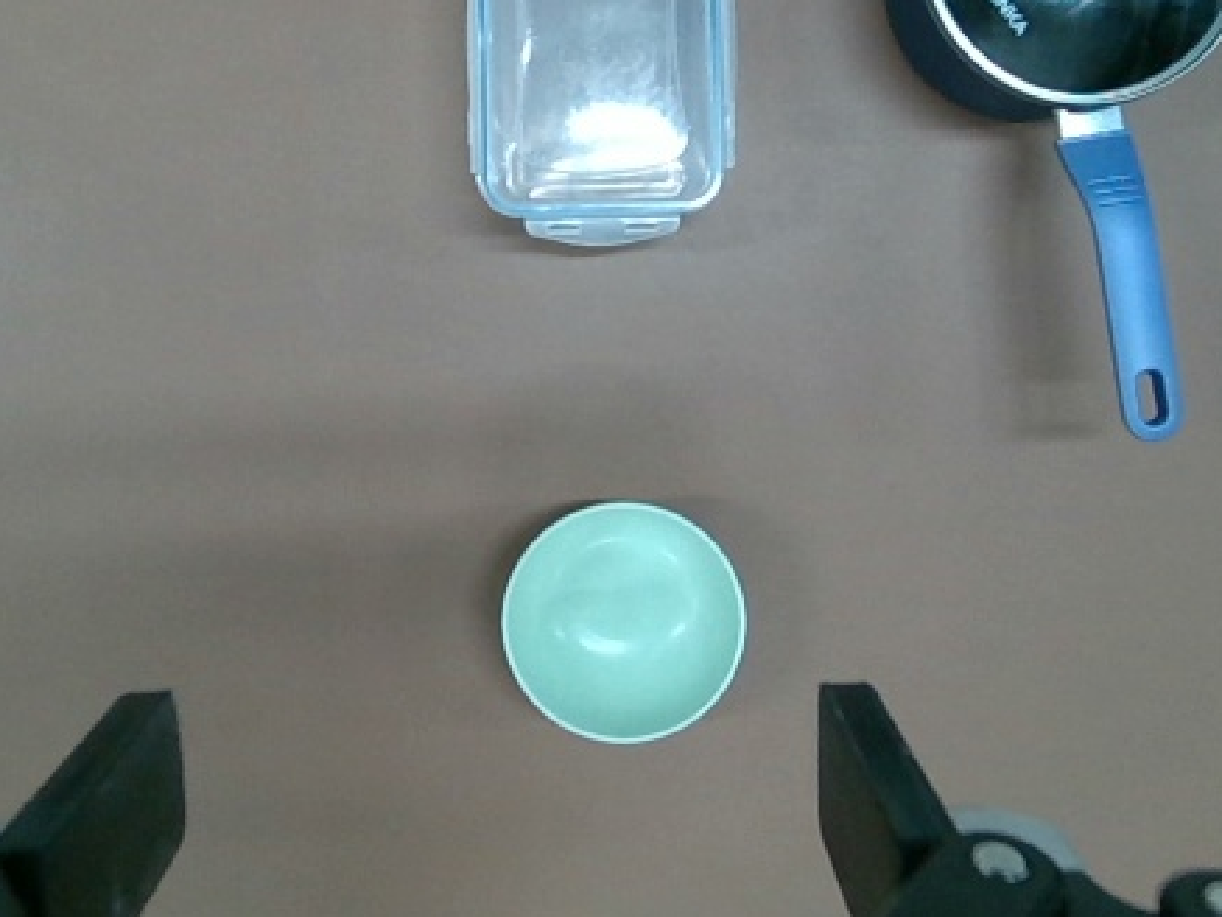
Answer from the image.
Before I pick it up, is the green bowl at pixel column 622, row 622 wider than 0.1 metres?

Yes

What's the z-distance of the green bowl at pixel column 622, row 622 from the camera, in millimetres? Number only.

636

